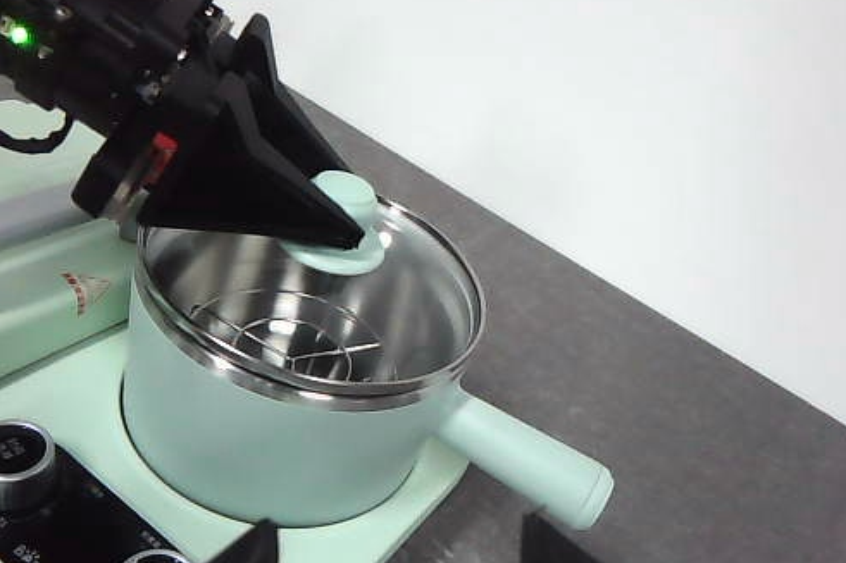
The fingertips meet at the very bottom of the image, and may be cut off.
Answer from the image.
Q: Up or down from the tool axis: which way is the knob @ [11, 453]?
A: down
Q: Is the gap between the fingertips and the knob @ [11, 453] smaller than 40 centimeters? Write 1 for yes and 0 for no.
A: 1
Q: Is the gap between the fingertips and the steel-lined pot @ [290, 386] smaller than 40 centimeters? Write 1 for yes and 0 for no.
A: 1
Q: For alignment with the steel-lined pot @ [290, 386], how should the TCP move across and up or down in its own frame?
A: left 4.2 centimeters / down 4.5 centimeters
